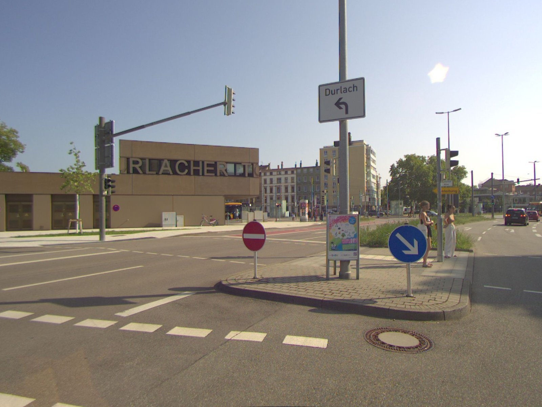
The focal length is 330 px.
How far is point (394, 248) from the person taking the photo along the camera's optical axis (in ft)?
17.5

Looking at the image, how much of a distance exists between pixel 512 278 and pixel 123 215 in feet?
96.0

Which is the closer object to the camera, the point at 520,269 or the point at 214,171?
the point at 520,269

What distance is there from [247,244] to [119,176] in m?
26.5

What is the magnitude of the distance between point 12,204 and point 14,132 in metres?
51.7

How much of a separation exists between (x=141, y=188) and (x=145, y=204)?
1.44 meters

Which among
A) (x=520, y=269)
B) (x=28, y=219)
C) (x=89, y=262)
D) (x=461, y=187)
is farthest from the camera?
(x=28, y=219)

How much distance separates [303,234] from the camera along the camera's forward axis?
19.2 m

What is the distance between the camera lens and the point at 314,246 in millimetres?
12873

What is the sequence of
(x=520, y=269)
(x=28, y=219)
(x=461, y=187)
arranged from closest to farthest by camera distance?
(x=520, y=269), (x=461, y=187), (x=28, y=219)

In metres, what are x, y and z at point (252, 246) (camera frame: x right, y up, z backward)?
(-0.37, -0.83, -6.72)

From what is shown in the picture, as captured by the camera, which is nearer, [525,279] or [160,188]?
[525,279]

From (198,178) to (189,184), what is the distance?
0.99m

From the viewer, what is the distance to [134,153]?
1193 inches

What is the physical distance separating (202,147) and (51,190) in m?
12.9

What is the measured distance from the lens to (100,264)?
868 cm

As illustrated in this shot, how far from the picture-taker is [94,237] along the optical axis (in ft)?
58.0

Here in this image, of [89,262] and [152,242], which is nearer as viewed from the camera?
[89,262]

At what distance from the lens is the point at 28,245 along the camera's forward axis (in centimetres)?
1435

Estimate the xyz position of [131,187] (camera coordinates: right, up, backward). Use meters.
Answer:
(-12.36, 1.36, -30.17)

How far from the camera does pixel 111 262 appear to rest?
29.5 ft

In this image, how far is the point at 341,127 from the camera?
6.67 m

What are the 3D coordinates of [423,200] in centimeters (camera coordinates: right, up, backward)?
(416, 7, -892)
